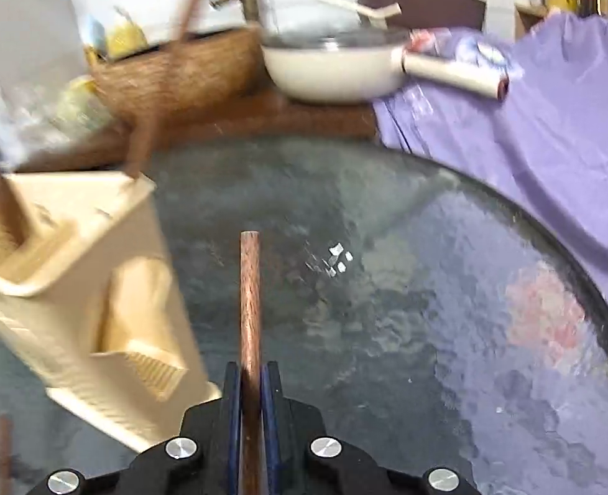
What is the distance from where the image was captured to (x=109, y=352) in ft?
0.446

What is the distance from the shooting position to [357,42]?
573mm

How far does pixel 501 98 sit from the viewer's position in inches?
19.73

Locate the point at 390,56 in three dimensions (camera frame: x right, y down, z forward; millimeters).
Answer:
(153, -318, 575)

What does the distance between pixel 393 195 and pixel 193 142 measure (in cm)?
39.8

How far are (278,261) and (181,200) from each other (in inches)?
7.16

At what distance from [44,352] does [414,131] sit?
2.003ft

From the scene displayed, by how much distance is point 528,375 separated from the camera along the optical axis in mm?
225

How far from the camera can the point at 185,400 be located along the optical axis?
199 mm

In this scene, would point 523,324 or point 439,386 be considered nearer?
point 439,386

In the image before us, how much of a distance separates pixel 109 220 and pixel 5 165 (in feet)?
2.894

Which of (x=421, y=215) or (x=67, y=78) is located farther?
(x=67, y=78)

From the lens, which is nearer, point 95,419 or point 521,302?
point 95,419

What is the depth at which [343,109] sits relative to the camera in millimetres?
651

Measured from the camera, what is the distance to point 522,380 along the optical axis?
8.80 inches

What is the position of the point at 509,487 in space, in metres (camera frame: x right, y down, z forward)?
(0.127, 0.134, 0.168)

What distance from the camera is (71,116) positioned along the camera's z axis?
2.325 ft
